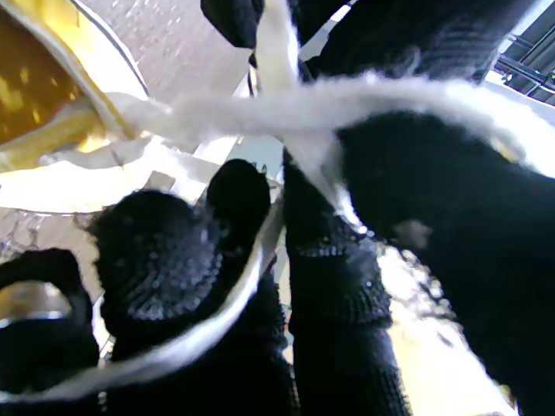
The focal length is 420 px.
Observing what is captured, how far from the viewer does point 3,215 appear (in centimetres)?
20.0

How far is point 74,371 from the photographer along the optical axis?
0.237 feet

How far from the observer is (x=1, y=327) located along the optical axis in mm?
63

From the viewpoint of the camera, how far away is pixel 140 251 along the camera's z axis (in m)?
0.064
